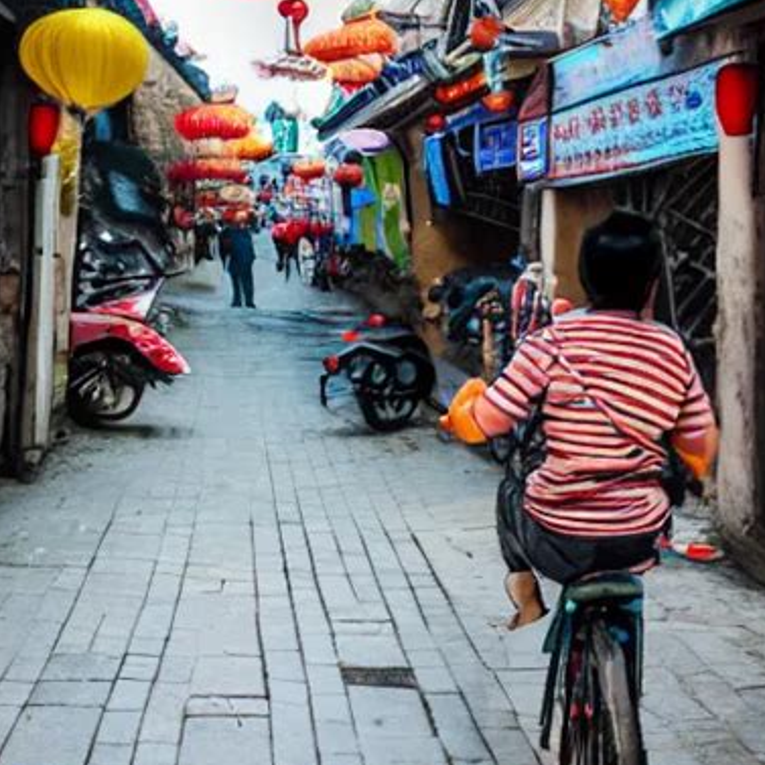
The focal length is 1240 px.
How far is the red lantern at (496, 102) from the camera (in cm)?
1358.2
